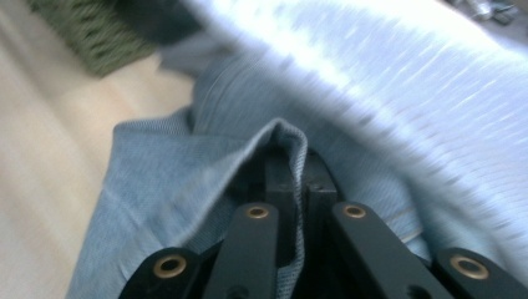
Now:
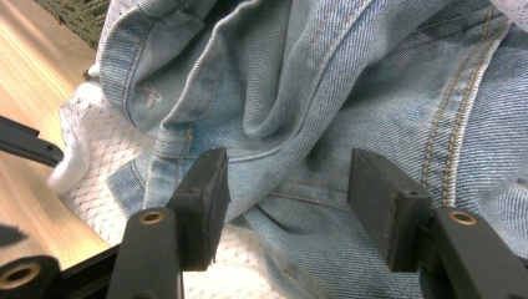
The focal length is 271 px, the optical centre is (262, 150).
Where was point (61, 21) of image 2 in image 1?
[35, 9]
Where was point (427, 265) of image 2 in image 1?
on the gripper
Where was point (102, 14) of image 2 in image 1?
[91, 22]
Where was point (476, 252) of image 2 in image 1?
on the gripper
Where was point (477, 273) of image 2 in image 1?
on the gripper
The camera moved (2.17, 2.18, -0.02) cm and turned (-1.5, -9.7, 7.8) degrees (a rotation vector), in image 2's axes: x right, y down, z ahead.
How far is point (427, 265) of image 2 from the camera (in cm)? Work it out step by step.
In image 1: it moves with the camera, so can't triangulate
Estimated depth ≈ 6.4 cm
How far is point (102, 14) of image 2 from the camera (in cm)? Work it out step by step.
In image 1: (91, 22)
Lens distortion: small
With the camera's turn undone = (91, 22) rotated by (1.5, 9.7, -7.8) degrees = (133, 45)
Disparity in x = 133 - 102 = 31 px
Pixels from centre = 133 - 262 = -129 px
Depth = (focal length * move right - pixels from centre * move ahead) / disparity = (271 * 2.17 - (-129) * (-0.02)) / 31 = (588.07 - 2.58) / 31 = 585.49 / 31 = 18.9 cm
